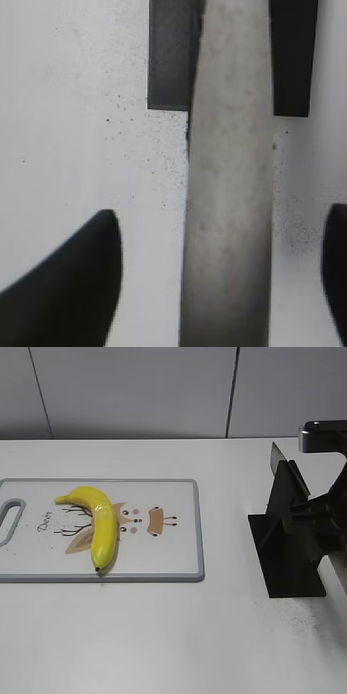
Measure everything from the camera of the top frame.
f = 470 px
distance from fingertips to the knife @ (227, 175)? Something like 1.5in.
